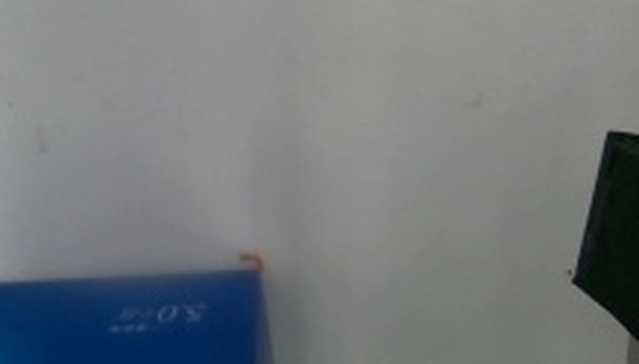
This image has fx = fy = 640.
From the viewpoint of this shot, is the point at <455, 60> under 30 cm away? -> yes
From the viewpoint of this shot, is the point at <537, 330> under 10 cm away? -> no
From the viewpoint of this shot, is the point at <89, 171> under 60 cm away? -> yes
From the viewpoint of this shot, is the point at <177, 271> under 40 cm away? -> yes
From the viewpoint of this shot, is the point at <479, 89> under 40 cm away? -> yes
From the viewpoint of this shot, is the point at <253, 353> under 30 cm away? -> yes
What distance is the point at <564, 30> from the camera at? (in centimeters) -> 23.1
